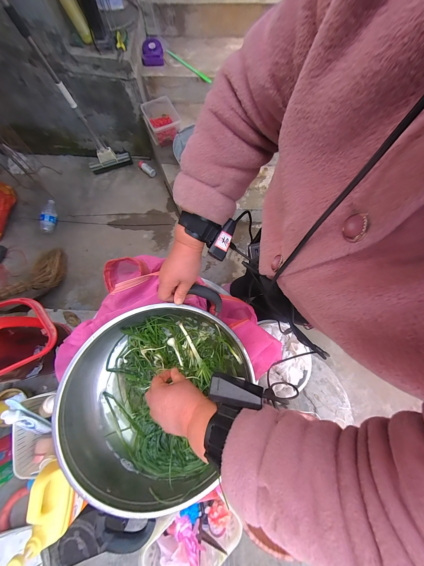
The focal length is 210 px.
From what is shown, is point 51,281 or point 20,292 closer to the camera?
point 20,292

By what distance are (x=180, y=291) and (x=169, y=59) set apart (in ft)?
4.676

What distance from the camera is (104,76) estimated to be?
100.1cm

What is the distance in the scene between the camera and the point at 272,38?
0.200m

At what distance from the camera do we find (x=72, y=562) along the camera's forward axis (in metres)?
0.528

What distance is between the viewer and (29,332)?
53.7 cm

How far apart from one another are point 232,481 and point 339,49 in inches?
14.61

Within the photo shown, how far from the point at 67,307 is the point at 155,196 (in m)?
0.872

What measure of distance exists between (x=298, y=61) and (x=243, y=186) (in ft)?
0.467

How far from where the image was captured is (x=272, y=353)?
518 mm

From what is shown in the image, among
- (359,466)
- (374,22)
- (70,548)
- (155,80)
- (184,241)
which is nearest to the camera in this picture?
(374,22)

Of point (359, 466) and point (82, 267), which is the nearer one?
point (359, 466)

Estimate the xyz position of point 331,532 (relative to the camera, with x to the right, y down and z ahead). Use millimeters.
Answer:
(91, 190, 160)

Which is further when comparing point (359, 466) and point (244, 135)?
point (244, 135)

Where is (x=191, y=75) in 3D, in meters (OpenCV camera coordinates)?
(-0.112, -1.110, 1.127)

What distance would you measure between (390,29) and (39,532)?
86.2 cm

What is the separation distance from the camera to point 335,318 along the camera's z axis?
0.198 m

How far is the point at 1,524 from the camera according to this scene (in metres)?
0.575

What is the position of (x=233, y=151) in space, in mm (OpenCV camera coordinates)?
(28, -171, 274)

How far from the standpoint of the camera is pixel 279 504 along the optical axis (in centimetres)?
18.1

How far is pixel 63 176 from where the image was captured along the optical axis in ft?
4.510

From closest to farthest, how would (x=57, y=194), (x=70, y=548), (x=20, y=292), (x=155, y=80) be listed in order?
(x=70, y=548), (x=20, y=292), (x=155, y=80), (x=57, y=194)

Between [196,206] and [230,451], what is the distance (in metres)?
0.302
